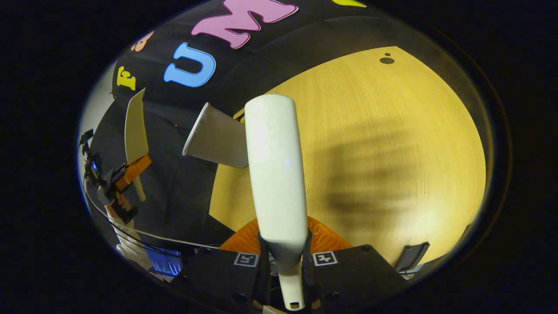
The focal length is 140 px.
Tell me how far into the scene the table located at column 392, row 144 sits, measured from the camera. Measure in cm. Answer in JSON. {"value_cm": 21.0}
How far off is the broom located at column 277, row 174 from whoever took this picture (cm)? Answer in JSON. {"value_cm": 8.9}
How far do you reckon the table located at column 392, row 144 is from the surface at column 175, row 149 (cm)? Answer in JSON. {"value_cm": 105.9}
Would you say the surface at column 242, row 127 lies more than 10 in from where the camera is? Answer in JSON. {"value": true}
